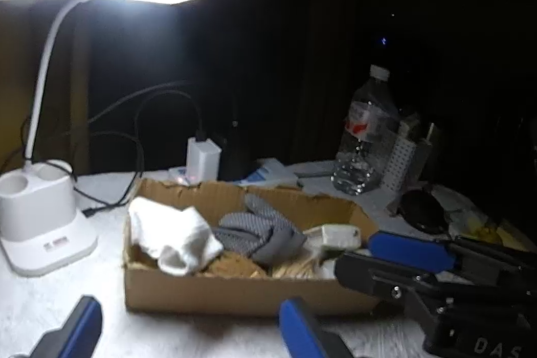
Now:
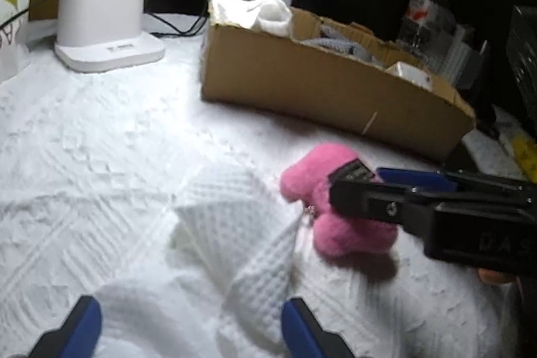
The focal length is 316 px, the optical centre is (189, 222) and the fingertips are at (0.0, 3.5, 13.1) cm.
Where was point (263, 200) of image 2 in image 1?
out of view
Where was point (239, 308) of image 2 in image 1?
out of view
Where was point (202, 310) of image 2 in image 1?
out of view
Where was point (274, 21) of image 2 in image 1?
[176, 268]
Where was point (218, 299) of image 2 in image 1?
out of view
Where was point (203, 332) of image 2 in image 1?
out of view
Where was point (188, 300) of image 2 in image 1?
out of view
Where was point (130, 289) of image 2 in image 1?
out of view
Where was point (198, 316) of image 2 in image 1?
out of view
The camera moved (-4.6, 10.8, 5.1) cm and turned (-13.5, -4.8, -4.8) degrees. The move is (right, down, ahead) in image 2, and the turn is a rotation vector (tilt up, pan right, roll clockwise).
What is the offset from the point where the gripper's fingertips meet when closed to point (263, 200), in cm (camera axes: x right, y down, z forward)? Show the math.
Same point in image 1: out of view, so can't triangulate
Estimated depth ≈ 13.6 cm
Right of the camera = (x - centre x) · depth / focal length = (263 - 189) · 13.6 / 316 = 3.2 cm
Down from the camera = (y - centre y) · depth / focal length = (200 - 222) · 13.6 / 316 = -0.9 cm
From the fingertips = (right, down, depth) - fingertips = (3.2, -0.9, 13.6) - (0.0, 3.5, 13.1) = (3.2, -4.4, 0.5) cm
Between the fingers? no
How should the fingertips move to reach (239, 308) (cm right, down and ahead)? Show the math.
Same point in image 1: out of view, so can't triangulate
Estimated depth ≈ 11.7 cm
Right of the camera = (x - centre x) · depth / focal length = (239 - 189) · 11.7 / 316 = 1.9 cm
Down from the camera = (y - centre y) · depth / focal length = (308 - 222) · 11.7 / 316 = 3.2 cm
From the fingertips = (right, down, depth) - fingertips = (1.9, 3.2, 11.7) - (0.0, 3.5, 13.1) = (1.9, -0.3, -1.4) cm
Between the fingers? yes
